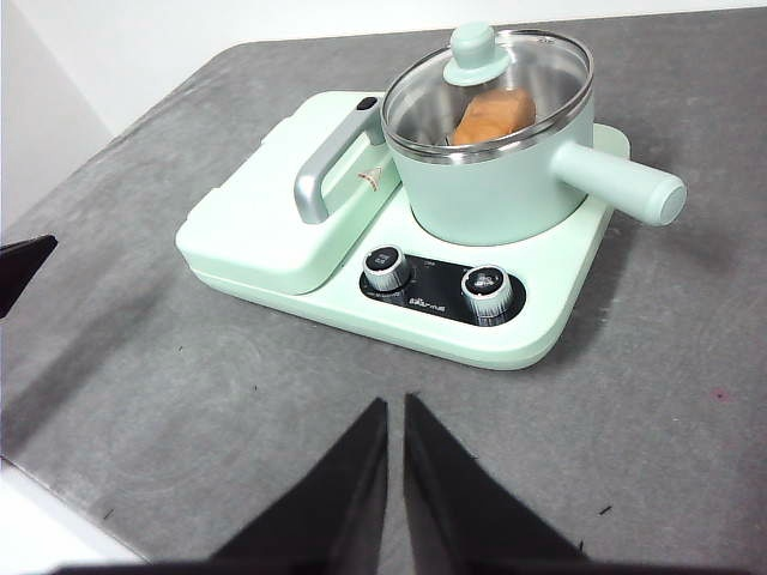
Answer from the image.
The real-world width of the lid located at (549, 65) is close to 3.6 in.
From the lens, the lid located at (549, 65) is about 15.7 in away.
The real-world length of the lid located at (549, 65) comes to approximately 6.1 in.
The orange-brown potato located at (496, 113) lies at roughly 15.1 in from the camera.
